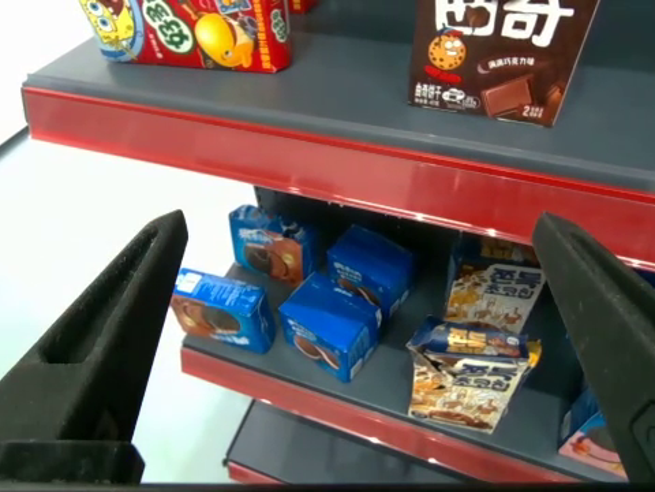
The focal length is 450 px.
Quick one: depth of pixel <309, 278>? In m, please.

~0.580 m

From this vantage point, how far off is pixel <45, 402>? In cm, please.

~7.2 cm

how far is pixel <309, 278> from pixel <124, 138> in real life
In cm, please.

~30.9 cm

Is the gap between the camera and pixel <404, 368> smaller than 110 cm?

Yes

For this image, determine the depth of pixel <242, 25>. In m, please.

~0.298 m

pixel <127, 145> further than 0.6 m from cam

No

